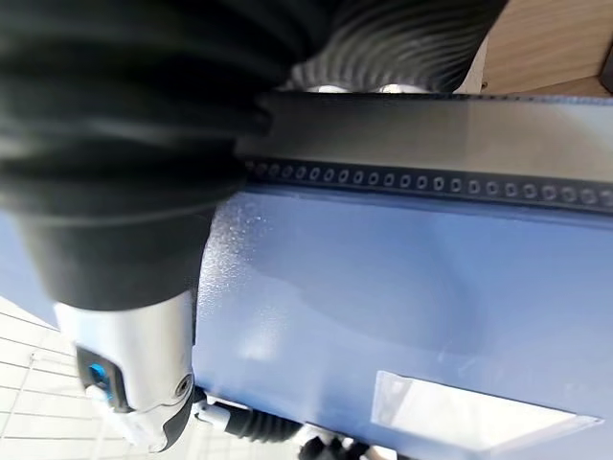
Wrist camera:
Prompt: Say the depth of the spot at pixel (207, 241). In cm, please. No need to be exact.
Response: approx. 8 cm

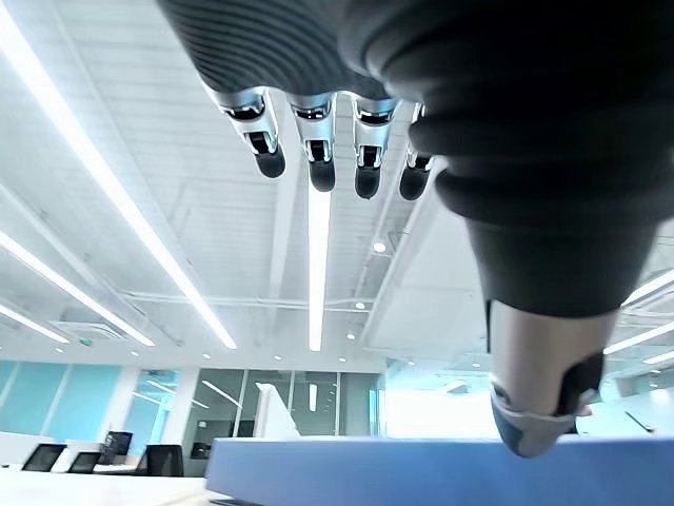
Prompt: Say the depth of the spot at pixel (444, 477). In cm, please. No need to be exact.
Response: approx. 14 cm

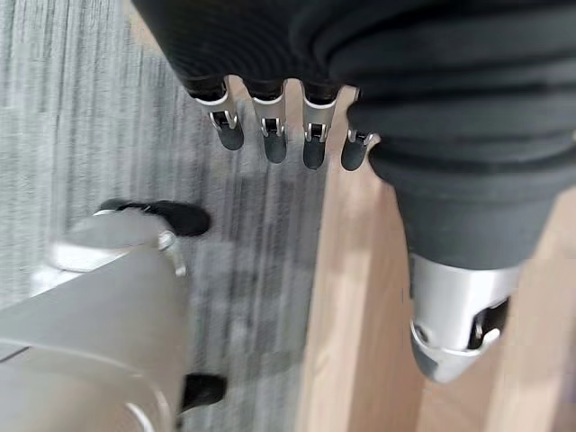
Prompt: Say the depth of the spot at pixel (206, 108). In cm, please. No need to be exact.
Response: approx. 14 cm

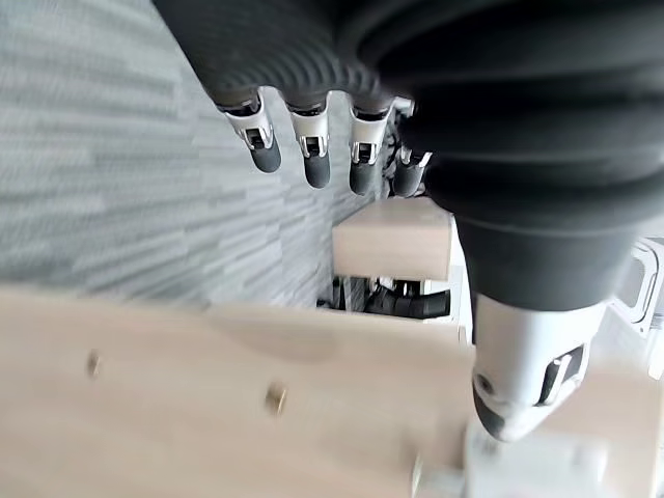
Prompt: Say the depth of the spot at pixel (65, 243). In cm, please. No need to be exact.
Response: approx. 66 cm

